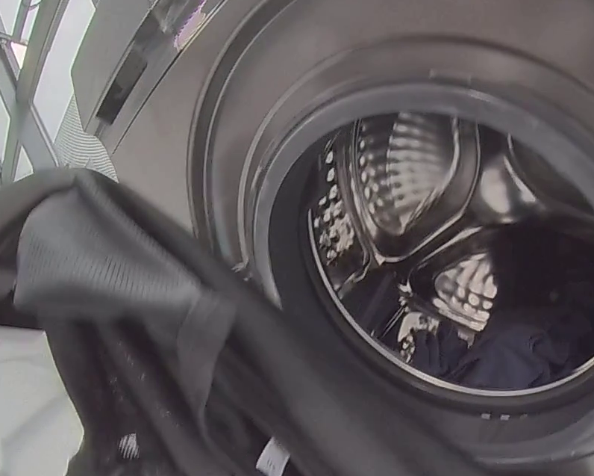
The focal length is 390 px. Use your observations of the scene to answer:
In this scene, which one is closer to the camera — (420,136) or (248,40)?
(248,40)

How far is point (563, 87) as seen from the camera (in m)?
0.154

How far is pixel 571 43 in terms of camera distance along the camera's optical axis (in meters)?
0.143

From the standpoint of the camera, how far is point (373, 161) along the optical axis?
570mm

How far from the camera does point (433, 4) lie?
0.581 feet

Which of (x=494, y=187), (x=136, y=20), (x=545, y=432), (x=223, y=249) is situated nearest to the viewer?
(x=545, y=432)

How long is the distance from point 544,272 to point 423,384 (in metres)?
0.251

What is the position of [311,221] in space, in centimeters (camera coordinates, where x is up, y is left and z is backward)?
(1.7, -1.4, -39.3)

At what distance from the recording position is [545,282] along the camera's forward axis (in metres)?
0.466

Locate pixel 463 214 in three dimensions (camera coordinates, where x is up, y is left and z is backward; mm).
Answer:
(37, -224, -503)

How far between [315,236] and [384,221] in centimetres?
22.6

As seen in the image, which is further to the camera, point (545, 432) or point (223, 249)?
point (223, 249)

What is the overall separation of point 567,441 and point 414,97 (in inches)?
10.37

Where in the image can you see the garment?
[299, 427]

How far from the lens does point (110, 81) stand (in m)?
0.351

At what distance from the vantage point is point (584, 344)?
0.319m

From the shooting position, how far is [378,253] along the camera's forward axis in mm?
625

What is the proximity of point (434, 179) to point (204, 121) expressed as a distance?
0.326 meters
